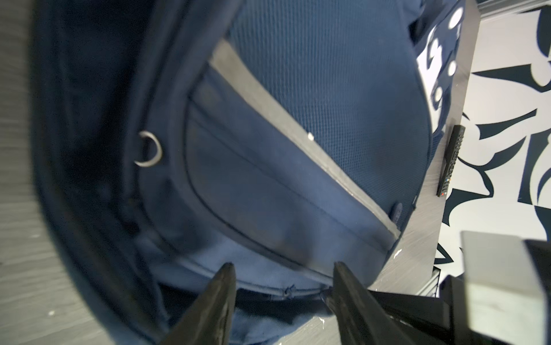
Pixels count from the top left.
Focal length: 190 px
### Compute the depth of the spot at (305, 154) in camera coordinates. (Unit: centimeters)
10.3 centimeters

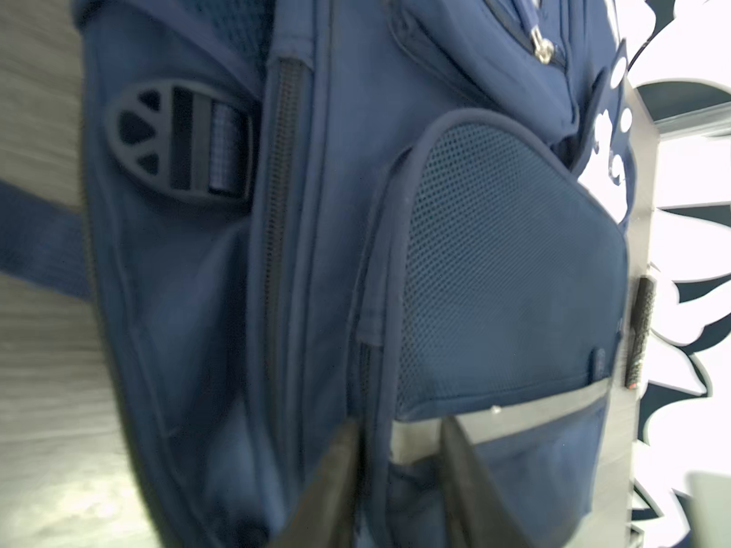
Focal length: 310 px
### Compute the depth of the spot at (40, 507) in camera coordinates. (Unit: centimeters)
11.7 centimeters

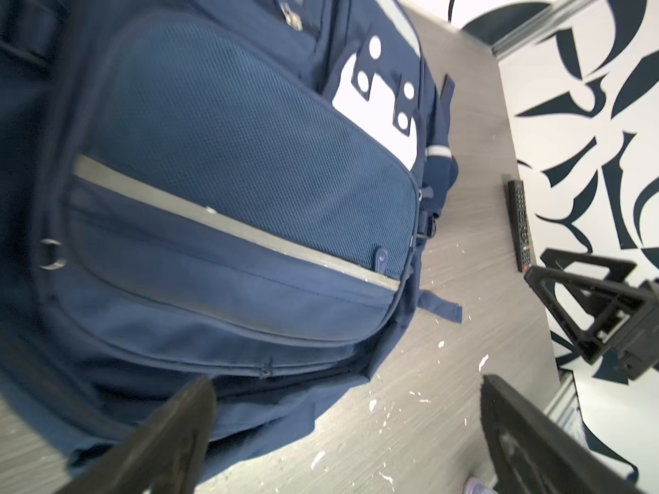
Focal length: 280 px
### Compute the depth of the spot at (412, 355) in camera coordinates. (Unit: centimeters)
35.6 centimeters

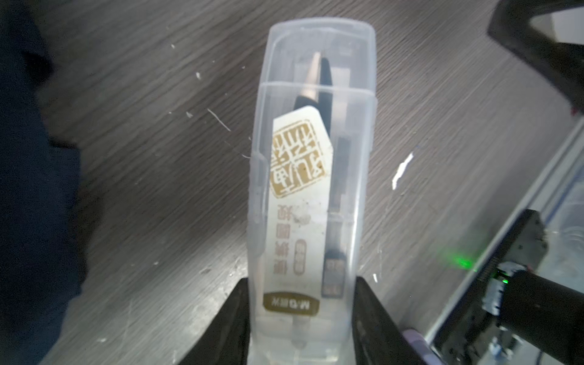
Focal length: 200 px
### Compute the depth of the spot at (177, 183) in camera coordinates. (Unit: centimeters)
11.7 centimeters

